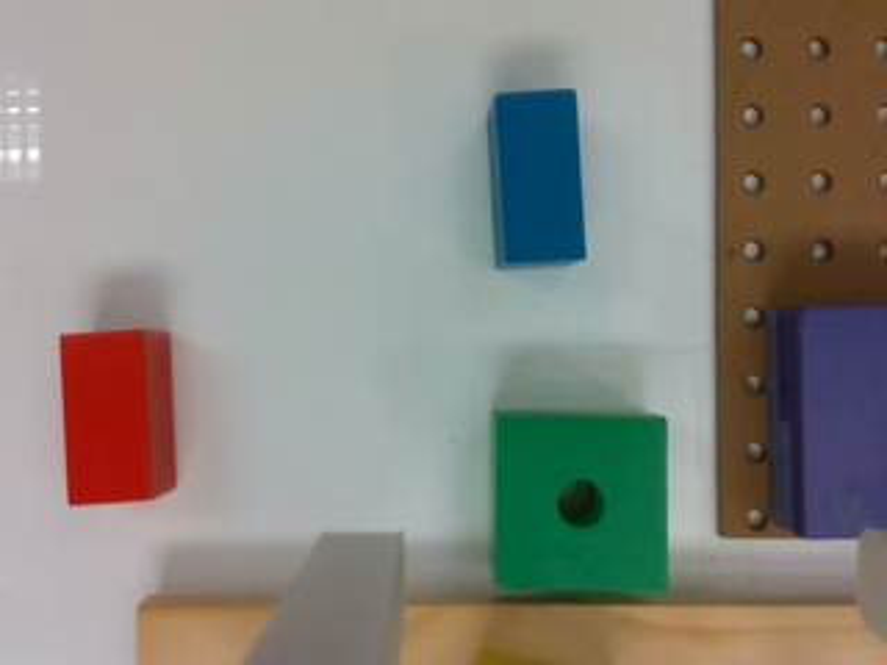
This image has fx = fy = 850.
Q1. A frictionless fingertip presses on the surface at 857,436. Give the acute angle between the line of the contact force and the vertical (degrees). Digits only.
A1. 3

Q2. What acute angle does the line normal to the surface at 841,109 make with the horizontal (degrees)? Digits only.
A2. 89

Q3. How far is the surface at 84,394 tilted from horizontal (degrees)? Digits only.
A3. 1

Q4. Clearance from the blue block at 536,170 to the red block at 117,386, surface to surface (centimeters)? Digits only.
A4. 12.4

